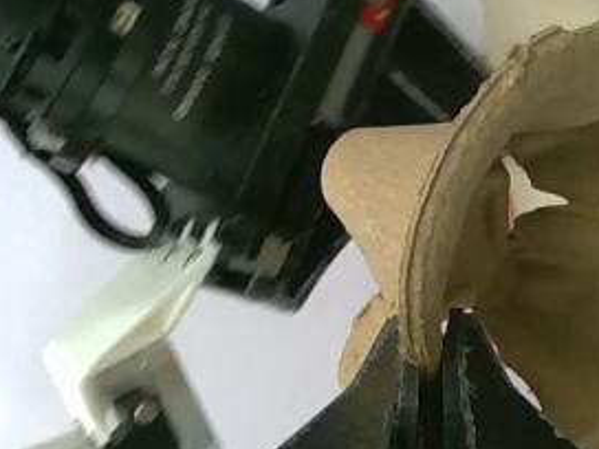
Depth to point (234, 309), please. Measure in centimeters. -> 76.3cm
Can you tell how far point (241, 340) is from the camera? Measure in centimeters. -> 76.0cm
How much distance separates the camera from point (3, 445)? Measure in centimeters. -> 70.7cm
How much further from the lens than point (437, 170) is point (593, 117)? Measure in centimeters. -> 2.1cm
camera to point (302, 62) distance pls
Measure in centimeters. -> 22.7cm
